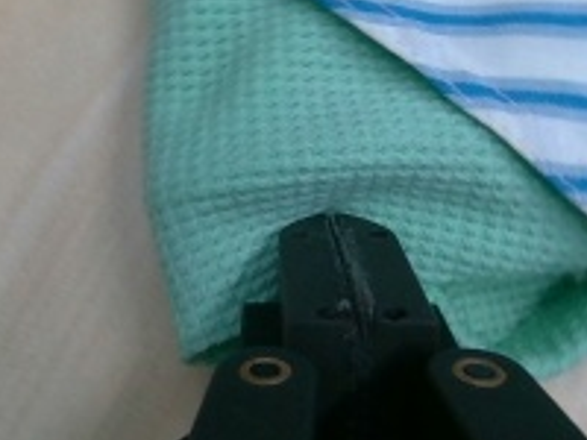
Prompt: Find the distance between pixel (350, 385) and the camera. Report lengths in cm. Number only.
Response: 7.6

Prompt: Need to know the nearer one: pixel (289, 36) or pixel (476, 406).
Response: pixel (476, 406)

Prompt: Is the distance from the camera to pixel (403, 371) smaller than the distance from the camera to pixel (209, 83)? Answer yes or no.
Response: Yes.

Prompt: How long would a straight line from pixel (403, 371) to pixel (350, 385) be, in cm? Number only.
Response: 0.7

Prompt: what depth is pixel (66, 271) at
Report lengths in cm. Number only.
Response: 11.2

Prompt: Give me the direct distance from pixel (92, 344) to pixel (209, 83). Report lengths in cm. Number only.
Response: 4.9

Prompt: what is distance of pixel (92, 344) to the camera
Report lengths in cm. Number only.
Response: 10.9

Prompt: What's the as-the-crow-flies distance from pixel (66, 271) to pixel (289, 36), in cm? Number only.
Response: 5.6

